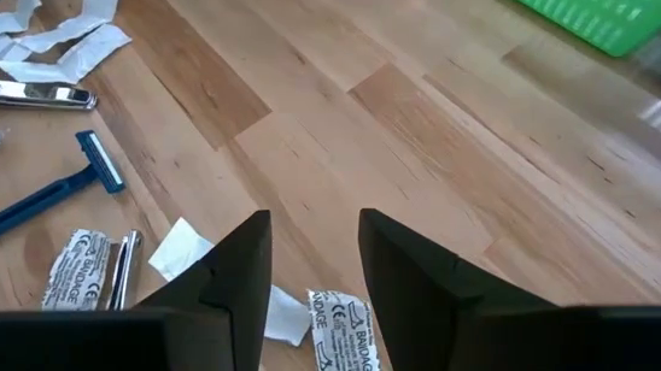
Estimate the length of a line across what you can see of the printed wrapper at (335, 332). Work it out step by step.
Physical size: about 2.6 cm
Edges: (313, 335), (371, 329)
Size in pixels = sqrt((371 - 313)^2 + (335 - 329)^2) = 58 px
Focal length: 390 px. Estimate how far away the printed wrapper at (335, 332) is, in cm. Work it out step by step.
Distance = focal length * physical size / size in pixels = 390 * 2.6 / 58 = 17.5 cm
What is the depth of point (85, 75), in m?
0.270
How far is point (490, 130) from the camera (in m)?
0.225
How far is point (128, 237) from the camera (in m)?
0.206
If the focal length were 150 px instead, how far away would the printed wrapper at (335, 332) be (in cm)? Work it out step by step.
Distance = focal length * physical size / size in pixels = 150 * 2.6 / 58 = 6.7 cm
